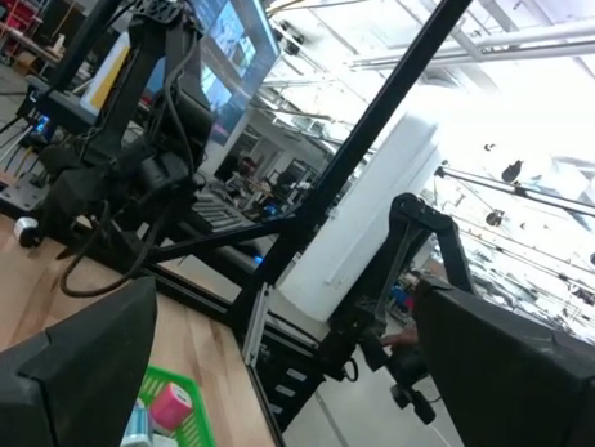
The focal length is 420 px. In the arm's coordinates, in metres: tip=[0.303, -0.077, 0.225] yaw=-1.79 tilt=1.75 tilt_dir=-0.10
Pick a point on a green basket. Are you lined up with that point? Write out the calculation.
Green basket: pixel (188, 429)
Spot straight below the gripper: below the picture
Gap right in the picture ≈ 0.060 m
Gap up in the picture ≈ 0.245 m
Picture right, in the arm's axes = (cos(yaw), sin(yaw)) = (cos(-1.79), sin(-1.79)) = (-0.217, -0.976)
Picture up, in the arm's axes = (-sin(yaw), cos(yaw)) = (0.976, -0.217)
Move = gap right × picture right + gap up × picture up = 0.060 × (-0.217, -0.976) + 0.245 × (0.976, -0.217) = (0.226, -0.112) m
New position = tip + move = (0.303, -0.077) + (0.226, -0.112) = (0.529, -0.189) m
Distance to move = √(0.226² + (-0.112)²) = 0.252 m
Lined up (within 0.02 m)? 0.252 ≥ 0.02, so no
